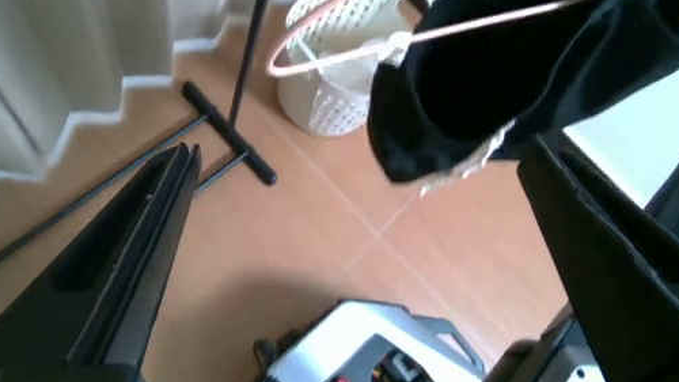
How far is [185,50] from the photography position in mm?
1379

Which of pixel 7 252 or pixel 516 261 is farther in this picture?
pixel 516 261

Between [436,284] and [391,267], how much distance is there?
0.15m

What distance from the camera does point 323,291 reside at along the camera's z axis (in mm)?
1277

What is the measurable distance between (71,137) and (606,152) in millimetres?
1800

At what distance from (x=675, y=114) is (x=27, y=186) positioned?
6.313 ft

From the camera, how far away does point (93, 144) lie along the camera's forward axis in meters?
1.22

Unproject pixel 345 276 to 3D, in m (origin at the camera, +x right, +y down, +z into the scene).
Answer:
(0.015, 0.249, 1.312)

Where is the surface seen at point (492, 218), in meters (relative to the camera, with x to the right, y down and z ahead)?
(0.522, 0.092, 1.543)

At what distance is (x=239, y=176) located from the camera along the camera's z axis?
1312mm

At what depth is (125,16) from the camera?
40.82 inches

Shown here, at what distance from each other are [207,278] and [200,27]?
73.8cm

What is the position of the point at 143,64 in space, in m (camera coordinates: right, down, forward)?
(-0.557, -0.358, 1.222)

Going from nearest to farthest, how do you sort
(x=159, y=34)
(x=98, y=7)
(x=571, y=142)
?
(x=98, y=7)
(x=159, y=34)
(x=571, y=142)

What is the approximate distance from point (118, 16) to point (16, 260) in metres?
0.65

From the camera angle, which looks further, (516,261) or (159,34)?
(516,261)

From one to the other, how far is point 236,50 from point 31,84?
66.7cm

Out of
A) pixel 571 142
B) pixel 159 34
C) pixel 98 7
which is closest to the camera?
pixel 98 7

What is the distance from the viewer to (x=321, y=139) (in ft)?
4.72

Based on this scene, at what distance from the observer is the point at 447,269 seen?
1.42 metres

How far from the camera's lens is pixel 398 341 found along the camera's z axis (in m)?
1.03

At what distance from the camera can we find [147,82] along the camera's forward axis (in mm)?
1301

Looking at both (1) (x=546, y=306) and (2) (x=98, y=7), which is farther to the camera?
(1) (x=546, y=306)
